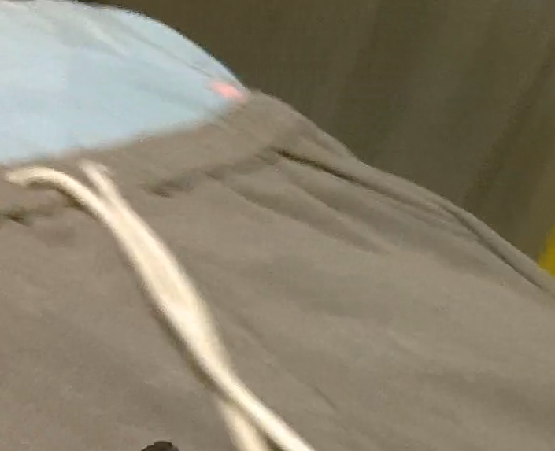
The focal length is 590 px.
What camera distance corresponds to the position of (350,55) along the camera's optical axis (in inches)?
43.99

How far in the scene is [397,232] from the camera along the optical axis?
13.08 inches

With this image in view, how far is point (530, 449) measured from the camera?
19.0 centimetres

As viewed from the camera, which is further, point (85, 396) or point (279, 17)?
point (279, 17)

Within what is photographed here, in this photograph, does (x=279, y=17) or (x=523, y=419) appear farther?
(x=279, y=17)

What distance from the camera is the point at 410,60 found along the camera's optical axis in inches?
41.88

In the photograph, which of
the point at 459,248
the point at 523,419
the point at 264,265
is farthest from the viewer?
the point at 459,248

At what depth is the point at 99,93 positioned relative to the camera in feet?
1.271

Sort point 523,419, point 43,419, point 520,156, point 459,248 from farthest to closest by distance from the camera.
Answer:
point 520,156, point 459,248, point 523,419, point 43,419

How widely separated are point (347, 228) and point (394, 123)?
0.849 m

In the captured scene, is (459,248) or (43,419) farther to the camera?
(459,248)

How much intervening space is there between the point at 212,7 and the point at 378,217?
1.060 metres

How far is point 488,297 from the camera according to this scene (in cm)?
27.0

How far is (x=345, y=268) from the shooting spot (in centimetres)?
25.2

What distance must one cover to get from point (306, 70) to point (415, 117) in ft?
0.811

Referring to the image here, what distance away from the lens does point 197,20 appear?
4.234 feet

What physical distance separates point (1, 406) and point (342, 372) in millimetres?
118

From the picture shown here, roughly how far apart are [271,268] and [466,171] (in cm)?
89.0

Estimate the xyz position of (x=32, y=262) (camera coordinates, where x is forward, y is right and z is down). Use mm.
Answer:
(214, -95, 12)

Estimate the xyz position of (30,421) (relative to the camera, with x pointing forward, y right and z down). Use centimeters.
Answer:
(16.4, -7.8, 5.7)

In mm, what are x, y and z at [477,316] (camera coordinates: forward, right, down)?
(250, 89, 40)

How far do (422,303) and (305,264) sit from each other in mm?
53

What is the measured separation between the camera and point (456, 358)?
22.1 centimetres
